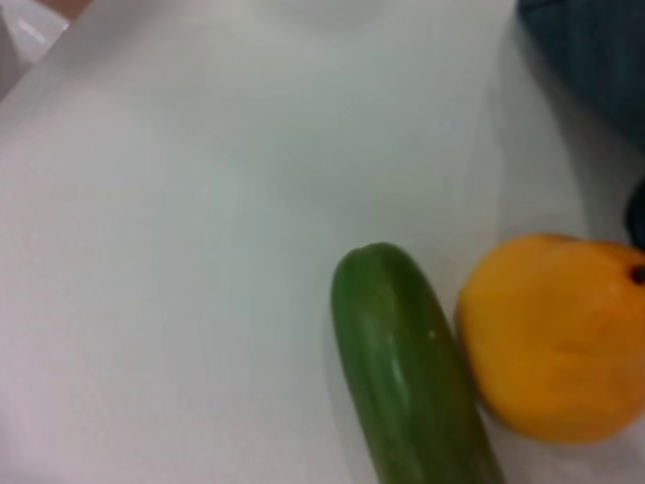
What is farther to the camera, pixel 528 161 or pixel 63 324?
pixel 528 161

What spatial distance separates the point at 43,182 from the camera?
255 millimetres

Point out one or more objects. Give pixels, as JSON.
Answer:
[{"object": "cucumber", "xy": [410, 369]}, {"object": "pear", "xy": [556, 338]}]

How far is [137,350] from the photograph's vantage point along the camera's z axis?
0.25 meters

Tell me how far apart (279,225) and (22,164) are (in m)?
0.11

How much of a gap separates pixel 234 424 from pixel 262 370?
24 mm

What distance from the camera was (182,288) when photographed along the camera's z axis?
10.11 inches

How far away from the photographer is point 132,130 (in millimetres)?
268

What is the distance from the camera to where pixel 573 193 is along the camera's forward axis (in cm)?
30.9

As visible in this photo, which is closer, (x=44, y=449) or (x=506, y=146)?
(x=44, y=449)

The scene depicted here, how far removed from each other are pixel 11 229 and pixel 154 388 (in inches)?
3.33

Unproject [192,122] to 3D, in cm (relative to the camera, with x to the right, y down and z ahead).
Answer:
(-5.7, -5.3, 27.4)

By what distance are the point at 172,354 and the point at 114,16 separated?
15.2 centimetres

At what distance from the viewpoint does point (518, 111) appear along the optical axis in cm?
31.4

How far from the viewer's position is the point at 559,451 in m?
0.27

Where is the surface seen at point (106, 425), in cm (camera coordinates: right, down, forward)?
(-8.2, 7.0, 23.9)

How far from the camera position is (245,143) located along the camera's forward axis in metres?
0.28
